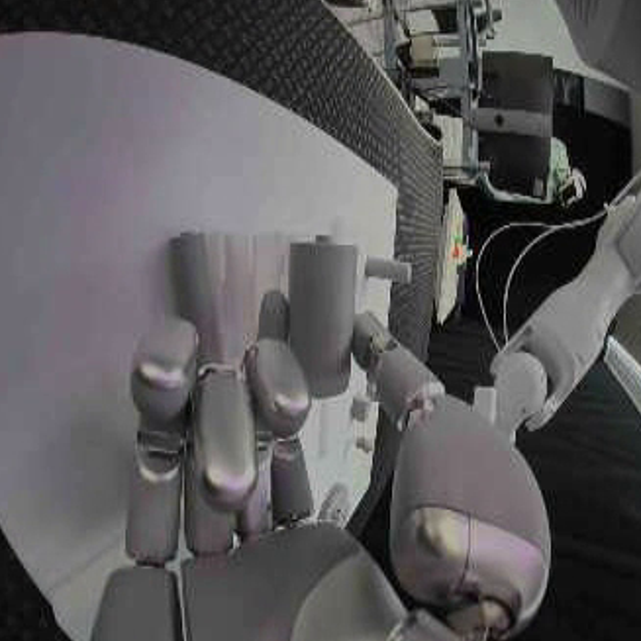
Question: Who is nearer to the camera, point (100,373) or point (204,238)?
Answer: point (100,373)

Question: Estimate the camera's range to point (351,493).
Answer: 33.7 centimetres

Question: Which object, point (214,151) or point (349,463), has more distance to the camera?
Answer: point (349,463)

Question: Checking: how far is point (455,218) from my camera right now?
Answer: 125.5 centimetres

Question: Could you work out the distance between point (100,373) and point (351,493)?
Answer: 34.1 centimetres

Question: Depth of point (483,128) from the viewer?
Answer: 89.5 centimetres

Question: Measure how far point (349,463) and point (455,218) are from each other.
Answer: 129.9 centimetres

